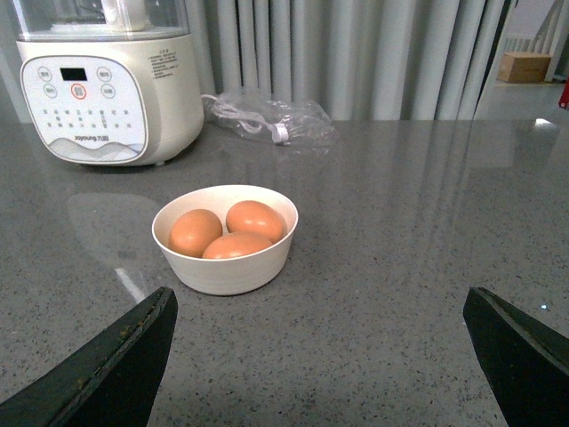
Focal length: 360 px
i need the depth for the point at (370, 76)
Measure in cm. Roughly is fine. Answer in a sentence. The point at (370, 76) appears at a camera distance of 70cm.
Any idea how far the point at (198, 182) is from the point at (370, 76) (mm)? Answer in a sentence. The segment joining the point at (198, 182) and the point at (370, 76) has a length of 438mm.
